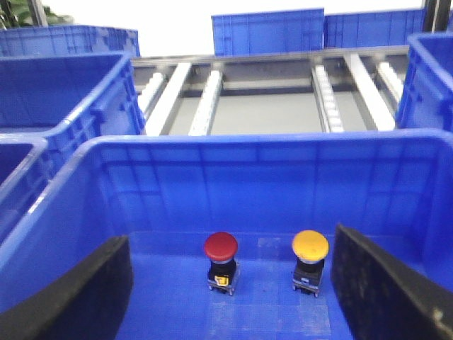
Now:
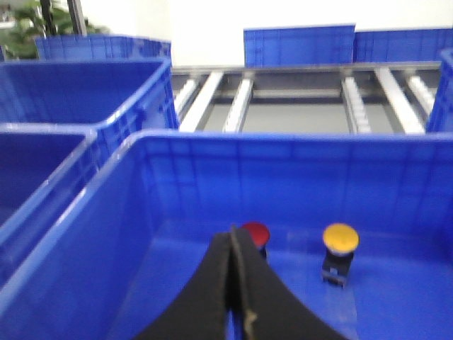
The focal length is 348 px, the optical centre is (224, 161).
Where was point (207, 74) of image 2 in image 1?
[174, 65]
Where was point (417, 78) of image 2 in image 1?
[386, 64]
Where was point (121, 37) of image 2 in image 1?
[82, 27]
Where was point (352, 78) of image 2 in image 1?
[322, 67]
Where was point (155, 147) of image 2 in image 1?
[112, 156]
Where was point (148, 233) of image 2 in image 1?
hidden
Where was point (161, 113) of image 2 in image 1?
[123, 113]
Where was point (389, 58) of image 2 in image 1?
[359, 42]
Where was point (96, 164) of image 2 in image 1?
[49, 176]
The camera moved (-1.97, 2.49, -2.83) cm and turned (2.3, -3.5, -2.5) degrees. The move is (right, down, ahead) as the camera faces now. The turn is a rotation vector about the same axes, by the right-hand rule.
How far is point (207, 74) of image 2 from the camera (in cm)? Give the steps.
In image 1: (174, 65)
Lens distortion: small
Corrected for the turn = (174, 65) rotated by (-2.3, 3.5, 2.5) degrees = (200, 79)
Disparity in x = 200 - 207 = -7 px, too small to triangulate
Depth by eye ≈ 112.9 cm
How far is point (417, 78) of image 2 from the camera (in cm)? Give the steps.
In image 1: (386, 64)
Lens distortion: small
Corrected for the turn = (386, 64) rotated by (-2.3, 3.5, 2.5) degrees = (415, 84)
Disparity in y = 84 - 78 = 6 px, too small to triangulate
Depth by eye ≈ 100.7 cm
